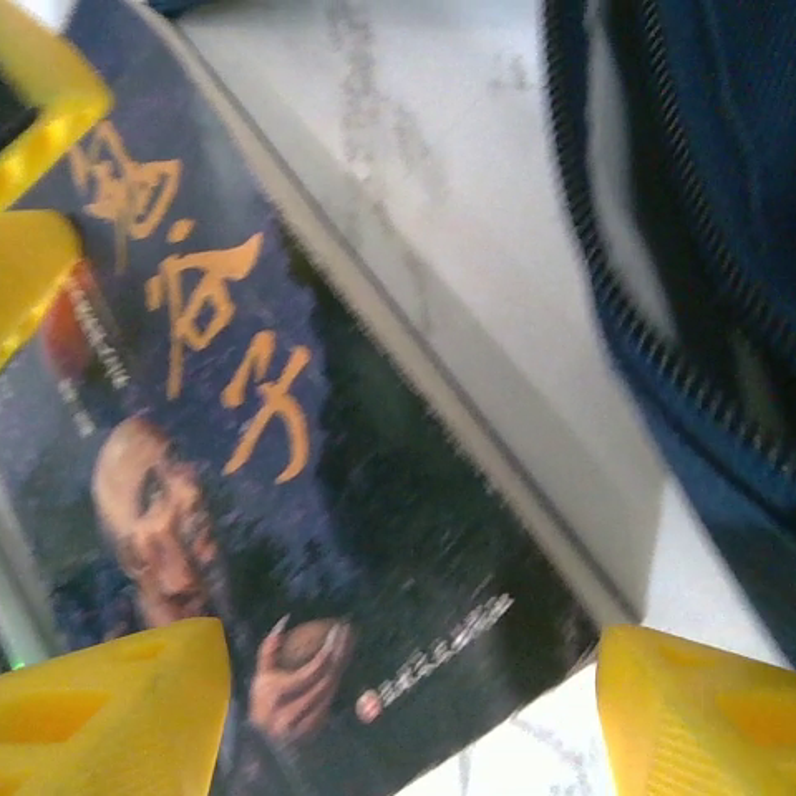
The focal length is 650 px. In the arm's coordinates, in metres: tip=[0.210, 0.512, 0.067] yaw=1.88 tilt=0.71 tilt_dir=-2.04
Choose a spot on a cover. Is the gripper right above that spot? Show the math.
Cover: at (208, 443)
Where the gripper would land: (502, 607)
Gap right in the image ≈ -0.079 m
Gap up in the image ≈ 0.028 m
Image right, in the arm's axes = (cos(yaw), sin(yaw)) = (cos(1.88), sin(1.88)) = (-0.304, 0.953)
Image up, in the arm's axes = (-sin(yaw), cos(yaw)) = (-0.953, -0.304)
Move = gap right × image right + gap up × image up = -0.079 × (-0.304, 0.953) + 0.028 × (-0.953, -0.304) = (-0.003, -0.084) m
New position = tip + move = (0.210, 0.512) + (-0.003, -0.084) = (0.207, 0.428) m
Length of the move = √((-0.003)² + (-0.084)²) = 0.084 m
Lined up (within 0.02 m)? 0.084 ≥ 0.02, so no
